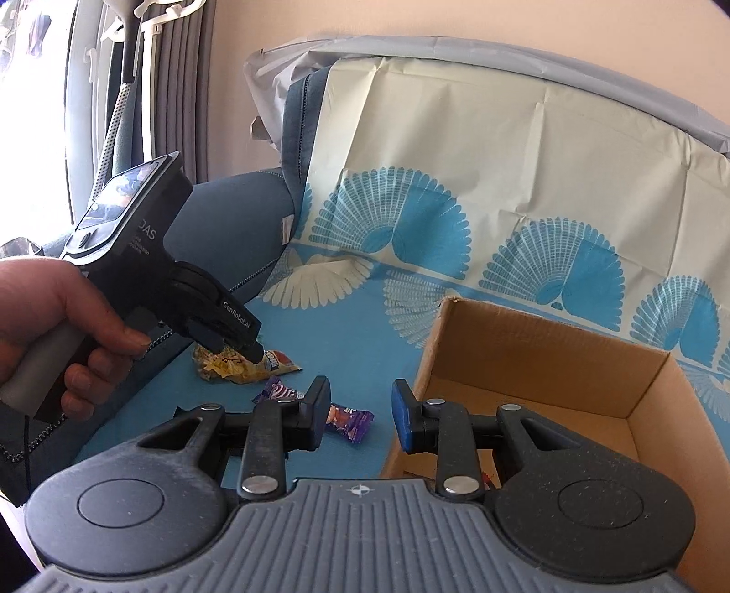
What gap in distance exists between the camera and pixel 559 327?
29.4cm

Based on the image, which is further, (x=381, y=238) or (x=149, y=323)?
(x=381, y=238)

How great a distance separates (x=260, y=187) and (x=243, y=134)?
1.388ft

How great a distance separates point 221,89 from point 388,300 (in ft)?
2.68

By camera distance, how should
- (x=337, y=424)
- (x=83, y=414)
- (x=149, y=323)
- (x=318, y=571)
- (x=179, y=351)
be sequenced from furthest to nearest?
(x=179, y=351) > (x=337, y=424) > (x=149, y=323) > (x=83, y=414) > (x=318, y=571)

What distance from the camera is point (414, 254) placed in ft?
1.76

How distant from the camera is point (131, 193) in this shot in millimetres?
173

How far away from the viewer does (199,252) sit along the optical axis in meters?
0.40

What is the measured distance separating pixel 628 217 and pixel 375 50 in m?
0.55

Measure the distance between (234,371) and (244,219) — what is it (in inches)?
9.78

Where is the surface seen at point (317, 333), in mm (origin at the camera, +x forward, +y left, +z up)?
(458, 59, -36)

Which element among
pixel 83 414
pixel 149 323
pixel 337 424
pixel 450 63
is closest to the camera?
pixel 83 414

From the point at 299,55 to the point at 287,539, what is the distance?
2.520 ft

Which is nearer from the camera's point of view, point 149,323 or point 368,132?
point 149,323

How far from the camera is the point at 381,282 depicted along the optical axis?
1.793ft

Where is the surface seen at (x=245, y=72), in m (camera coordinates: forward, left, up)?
(0.616, 0.267, 0.540)

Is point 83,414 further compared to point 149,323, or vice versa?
point 149,323

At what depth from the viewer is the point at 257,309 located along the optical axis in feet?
1.57

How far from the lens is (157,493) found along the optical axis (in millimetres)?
48

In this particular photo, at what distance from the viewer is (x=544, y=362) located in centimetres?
31.6

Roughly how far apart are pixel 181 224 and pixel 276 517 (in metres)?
0.43

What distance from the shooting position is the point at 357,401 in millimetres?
365

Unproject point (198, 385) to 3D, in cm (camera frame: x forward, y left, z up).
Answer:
(35.6, 18.8, -9.1)
